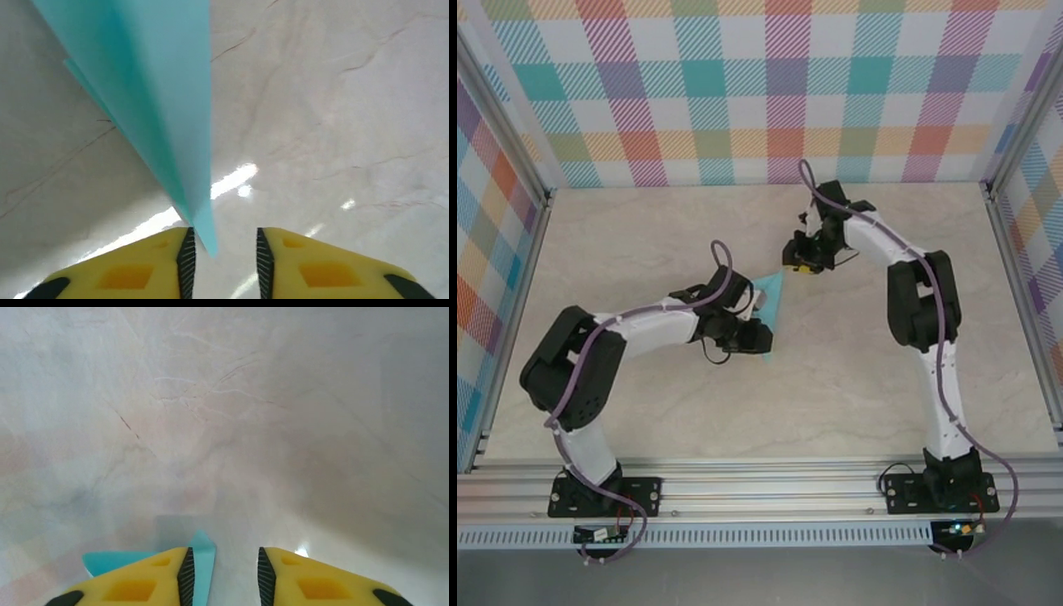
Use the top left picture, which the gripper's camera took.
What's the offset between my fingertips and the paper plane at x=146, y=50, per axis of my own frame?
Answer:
left 26 mm; up 48 mm; forward 37 mm
